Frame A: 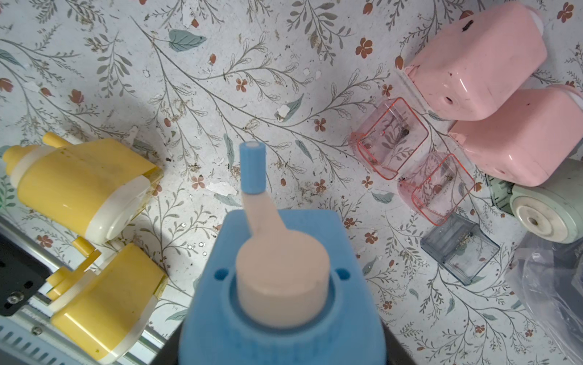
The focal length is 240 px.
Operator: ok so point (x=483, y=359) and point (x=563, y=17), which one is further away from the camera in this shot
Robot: point (x=483, y=359)
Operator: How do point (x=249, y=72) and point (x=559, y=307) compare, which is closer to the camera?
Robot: point (x=249, y=72)
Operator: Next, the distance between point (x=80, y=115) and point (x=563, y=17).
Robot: 19.1in
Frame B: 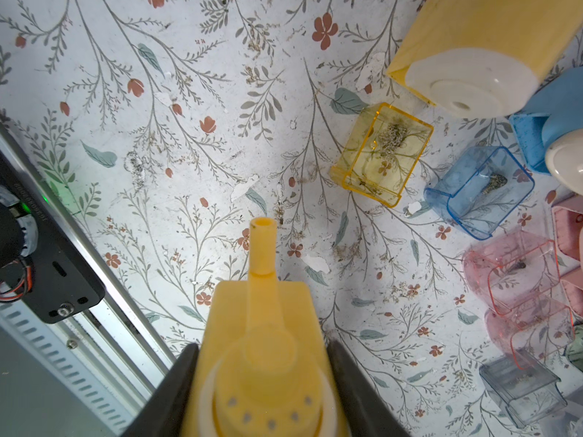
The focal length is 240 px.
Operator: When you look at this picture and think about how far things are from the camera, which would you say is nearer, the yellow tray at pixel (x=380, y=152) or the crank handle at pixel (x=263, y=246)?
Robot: the crank handle
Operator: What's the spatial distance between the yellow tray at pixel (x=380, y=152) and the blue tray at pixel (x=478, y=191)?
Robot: 3.9in
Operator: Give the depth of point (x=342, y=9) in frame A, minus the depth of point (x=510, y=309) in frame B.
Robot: -2.5in
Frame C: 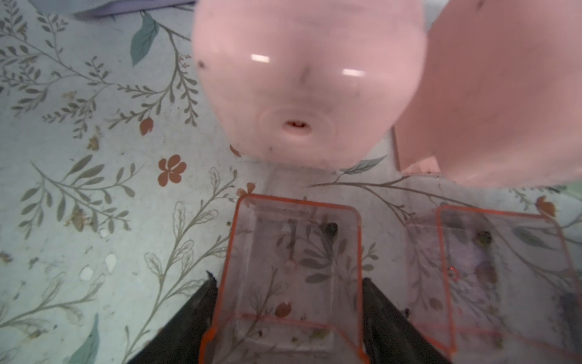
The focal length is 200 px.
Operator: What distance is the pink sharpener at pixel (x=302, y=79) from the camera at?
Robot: 1.8in
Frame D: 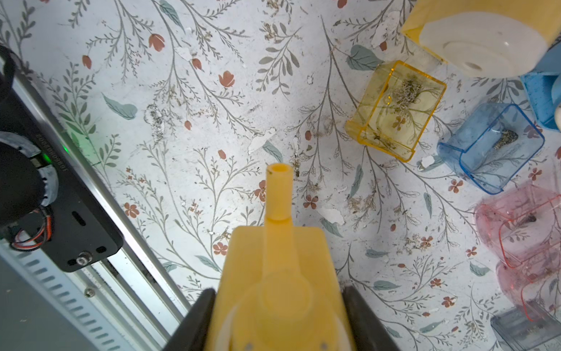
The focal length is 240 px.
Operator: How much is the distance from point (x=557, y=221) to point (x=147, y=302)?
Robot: 17.5in
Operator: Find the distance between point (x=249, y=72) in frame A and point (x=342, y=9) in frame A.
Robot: 4.0in
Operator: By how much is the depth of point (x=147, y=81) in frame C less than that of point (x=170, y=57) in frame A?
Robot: 3.5in
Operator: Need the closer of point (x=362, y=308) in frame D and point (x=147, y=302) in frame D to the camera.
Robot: point (x=362, y=308) in frame D
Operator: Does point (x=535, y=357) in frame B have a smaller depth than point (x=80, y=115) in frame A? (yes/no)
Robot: no
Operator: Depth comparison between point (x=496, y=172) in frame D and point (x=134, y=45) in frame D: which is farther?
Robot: point (x=496, y=172) in frame D
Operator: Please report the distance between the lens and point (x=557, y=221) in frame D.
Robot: 9.7in
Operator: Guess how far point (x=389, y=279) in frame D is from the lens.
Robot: 10.7in
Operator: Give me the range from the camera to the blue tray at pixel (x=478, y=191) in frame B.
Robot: 9.2in
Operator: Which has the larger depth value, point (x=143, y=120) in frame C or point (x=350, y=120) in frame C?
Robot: point (x=143, y=120) in frame C
